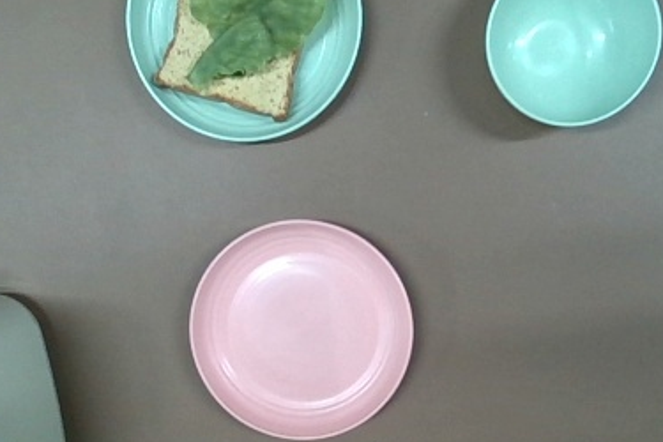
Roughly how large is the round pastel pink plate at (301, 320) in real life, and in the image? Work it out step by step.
Physical size ≈ 19.9 cm
Edges: (191, 330), (412, 330)
Apparent size = 412 - 191 = 221 px
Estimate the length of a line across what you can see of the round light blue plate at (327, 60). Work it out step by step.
Physical size ≈ 20.0 cm
Edges: (126, 18), (361, 18)
Apparent size = 361 - 126 = 235 px
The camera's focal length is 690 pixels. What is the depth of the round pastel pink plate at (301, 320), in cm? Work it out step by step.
Depth = focal length * physical size / apparent size = 690 * 19.9 / 221 = 62.1 cm
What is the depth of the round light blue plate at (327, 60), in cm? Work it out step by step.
Depth = focal length * physical size / apparent size = 690 * 20.0 / 235 = 58.7 cm
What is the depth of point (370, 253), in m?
0.607
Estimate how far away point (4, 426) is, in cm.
54.0
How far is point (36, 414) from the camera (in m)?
0.595
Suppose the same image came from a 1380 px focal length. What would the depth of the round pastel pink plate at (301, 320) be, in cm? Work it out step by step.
Depth = focal length * physical size / apparent size = 1380 * 19.9 / 221 = 124.3 cm
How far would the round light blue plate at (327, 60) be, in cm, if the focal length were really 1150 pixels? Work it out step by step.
Depth = focal length * physical size / apparent size = 1150 * 20.0 / 235 = 97.9 cm
